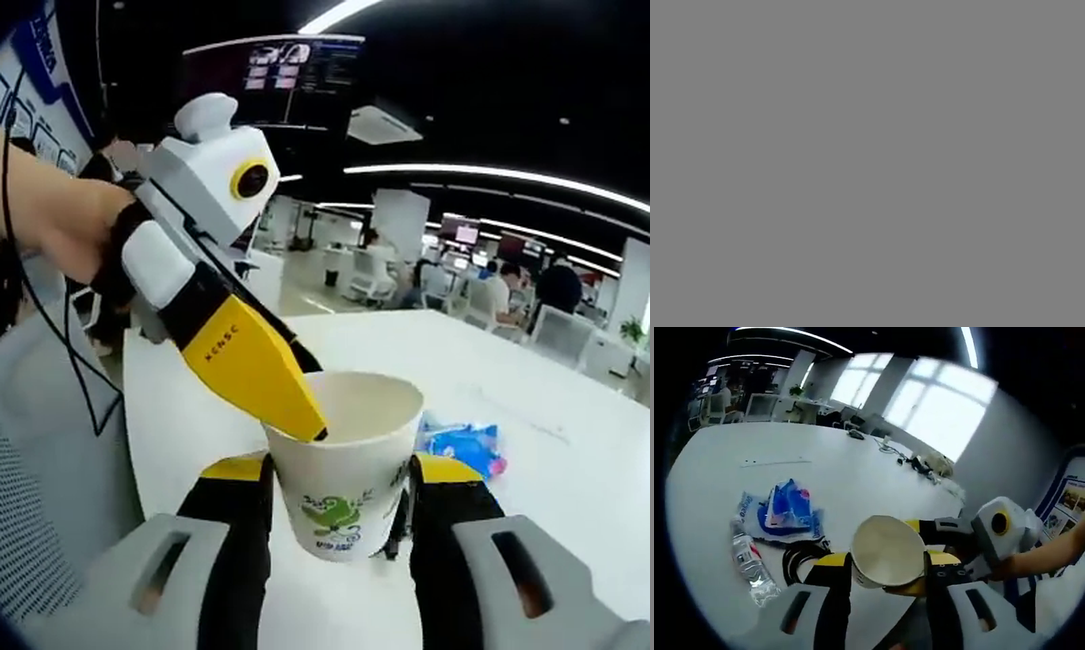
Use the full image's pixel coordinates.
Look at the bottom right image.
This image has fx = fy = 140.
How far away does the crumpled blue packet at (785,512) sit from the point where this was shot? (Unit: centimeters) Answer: approx. 22.3 cm
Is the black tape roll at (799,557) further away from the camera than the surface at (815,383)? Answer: no
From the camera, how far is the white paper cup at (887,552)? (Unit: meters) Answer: approx. 0.128 m
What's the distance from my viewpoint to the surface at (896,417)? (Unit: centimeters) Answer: approx. 251.2 cm
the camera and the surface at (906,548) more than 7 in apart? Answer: no
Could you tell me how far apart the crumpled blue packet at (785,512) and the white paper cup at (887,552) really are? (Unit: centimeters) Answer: approx. 21.2 cm
